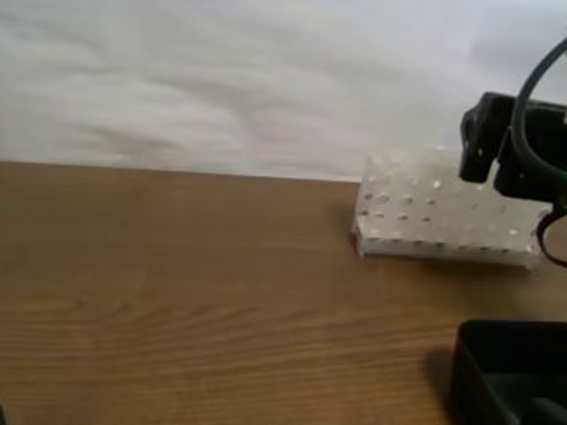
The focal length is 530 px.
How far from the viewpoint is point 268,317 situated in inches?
15.97

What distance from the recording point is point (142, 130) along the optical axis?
604 mm

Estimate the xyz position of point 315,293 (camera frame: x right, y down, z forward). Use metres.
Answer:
(0.027, 0.069, 0.443)

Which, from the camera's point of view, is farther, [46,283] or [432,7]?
[432,7]

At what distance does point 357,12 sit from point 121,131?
0.961 feet

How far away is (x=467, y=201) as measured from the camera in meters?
0.491

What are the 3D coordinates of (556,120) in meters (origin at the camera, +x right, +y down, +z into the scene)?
(0.183, -0.061, 0.363)

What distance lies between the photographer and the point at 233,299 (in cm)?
42.2

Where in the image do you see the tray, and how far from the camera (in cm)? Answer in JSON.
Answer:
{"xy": [511, 369], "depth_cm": 37.2}

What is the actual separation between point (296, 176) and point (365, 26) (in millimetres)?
187

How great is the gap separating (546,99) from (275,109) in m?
0.321

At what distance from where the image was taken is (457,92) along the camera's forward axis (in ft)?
2.039

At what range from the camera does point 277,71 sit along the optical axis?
589 millimetres

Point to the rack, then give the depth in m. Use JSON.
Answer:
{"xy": [445, 214], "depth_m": 0.495}

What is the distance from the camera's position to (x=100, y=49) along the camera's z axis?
55.8 cm

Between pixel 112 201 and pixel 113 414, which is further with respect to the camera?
pixel 112 201

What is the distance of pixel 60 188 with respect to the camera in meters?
0.559

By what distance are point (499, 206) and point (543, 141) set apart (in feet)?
0.454

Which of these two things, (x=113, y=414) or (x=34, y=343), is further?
(x=34, y=343)
